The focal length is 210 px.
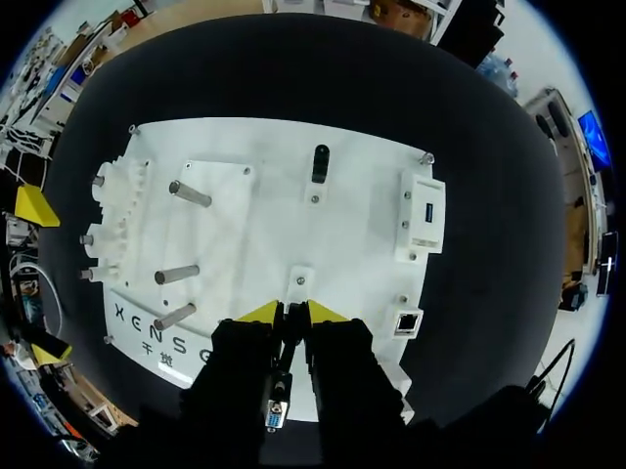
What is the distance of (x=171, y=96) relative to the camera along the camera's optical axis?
0.505 ft

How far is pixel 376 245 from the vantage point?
0.134 meters

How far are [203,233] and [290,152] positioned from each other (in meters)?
0.084

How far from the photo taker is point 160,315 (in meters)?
0.134

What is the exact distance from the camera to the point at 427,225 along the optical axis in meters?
0.114

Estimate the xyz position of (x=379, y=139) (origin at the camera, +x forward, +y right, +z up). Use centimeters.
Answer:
(14.1, 5.9, 6.9)

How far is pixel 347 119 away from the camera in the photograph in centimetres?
14.7

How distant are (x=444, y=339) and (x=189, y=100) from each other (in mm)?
328

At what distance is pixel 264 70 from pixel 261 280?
18.7cm

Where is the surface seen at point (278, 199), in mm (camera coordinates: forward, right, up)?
(138, -16, 20)

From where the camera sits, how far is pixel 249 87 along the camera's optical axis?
15.2 cm

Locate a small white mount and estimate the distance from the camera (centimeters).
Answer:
(298, 283), 13.3 centimeters

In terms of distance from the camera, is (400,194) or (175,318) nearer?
(175,318)

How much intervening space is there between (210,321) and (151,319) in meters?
0.067

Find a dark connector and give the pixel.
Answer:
(276, 415)

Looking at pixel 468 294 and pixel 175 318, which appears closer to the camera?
pixel 175 318

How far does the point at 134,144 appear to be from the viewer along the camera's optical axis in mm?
146

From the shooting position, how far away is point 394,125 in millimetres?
146

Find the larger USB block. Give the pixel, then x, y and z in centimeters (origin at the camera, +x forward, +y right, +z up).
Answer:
(422, 210), at (11.5, 7.6, 1.2)

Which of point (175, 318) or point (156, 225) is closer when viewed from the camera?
point (175, 318)
